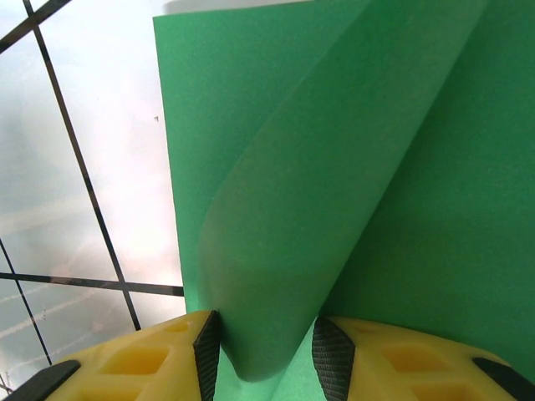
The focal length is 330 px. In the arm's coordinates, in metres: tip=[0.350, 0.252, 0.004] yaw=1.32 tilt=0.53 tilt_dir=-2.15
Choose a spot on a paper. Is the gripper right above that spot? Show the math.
Paper: at (335, 167)
Where the gripper would land: (274, 325)
Gap right in the image ≈ 0.018 m
Gap up in the image ≈ 0.048 m
Image right, in the arm's axes = (cos(yaw), sin(yaw)) = (cos(1.32), sin(1.32)) = (0.248, 0.969)
Image up, in the arm's axes = (-sin(yaw), cos(yaw)) = (-0.969, 0.248)
Move = gap right × image right + gap up × image up = 0.018 × (0.248, 0.969) + 0.048 × (-0.969, 0.248) = (-0.042, 0.029) m
Goal = tip + move = (0.350, 0.252) + (-0.042, 0.029) = (0.308, 0.281) m
Length of the move = √((-0.042)² + 0.029²) = 0.051 m
Lined up (within 0.02 m)? 0.051 ≥ 0.02, so no
